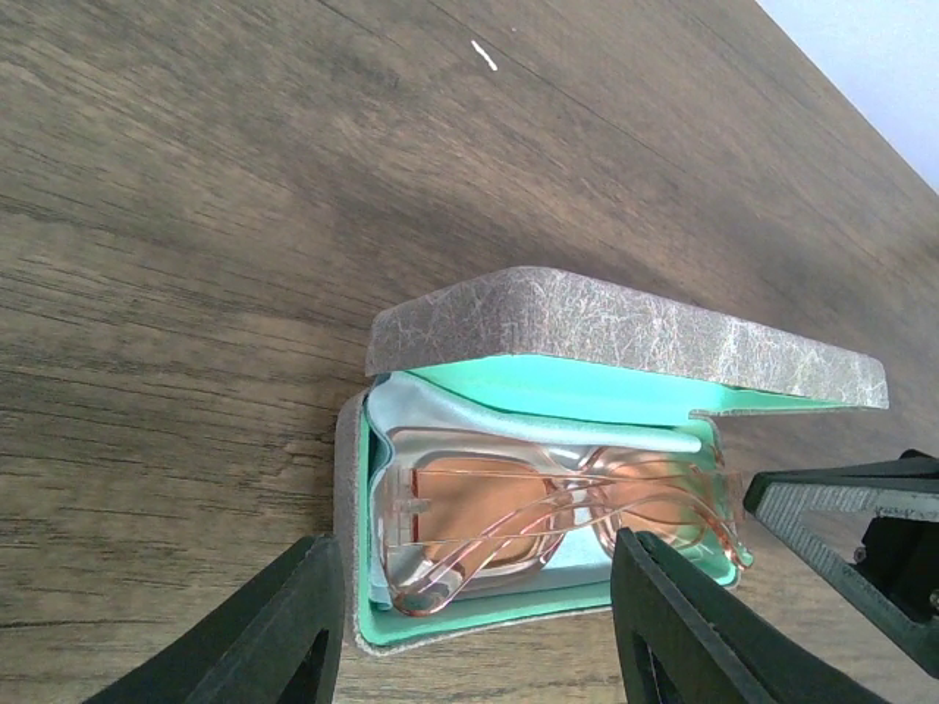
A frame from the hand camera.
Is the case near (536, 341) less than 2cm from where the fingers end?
No
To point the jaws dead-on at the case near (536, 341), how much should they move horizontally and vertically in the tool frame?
Right 1.0cm; up 3.3cm
